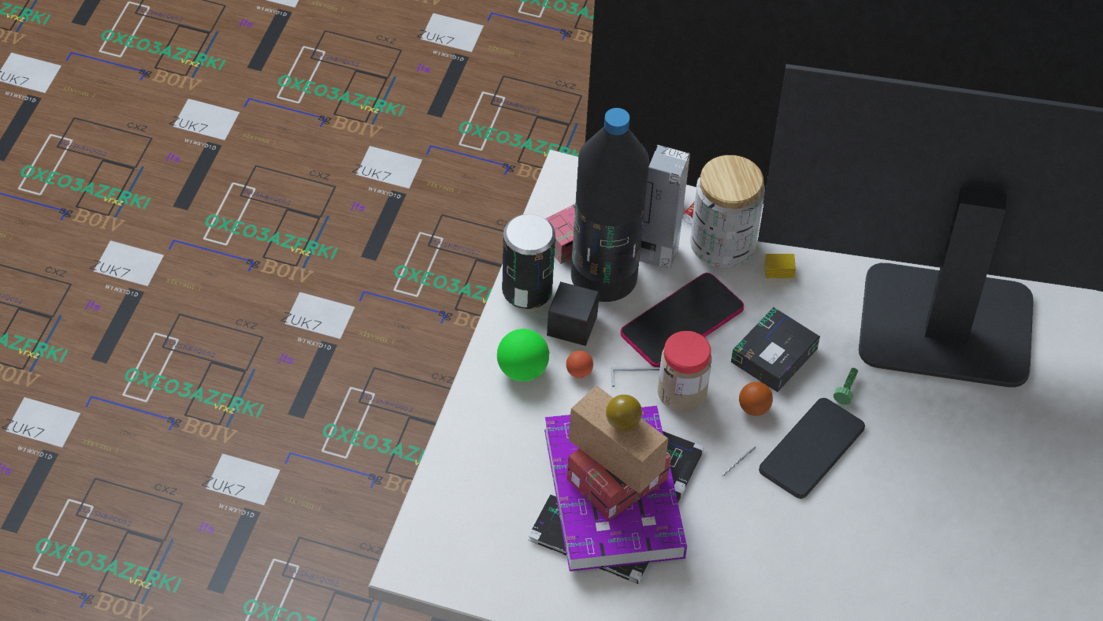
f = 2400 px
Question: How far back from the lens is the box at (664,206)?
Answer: 307 cm

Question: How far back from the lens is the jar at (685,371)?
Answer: 295 cm

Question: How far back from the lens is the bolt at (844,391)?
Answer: 302 cm

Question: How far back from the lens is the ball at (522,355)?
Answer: 299 cm

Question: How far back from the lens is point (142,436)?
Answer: 399 cm

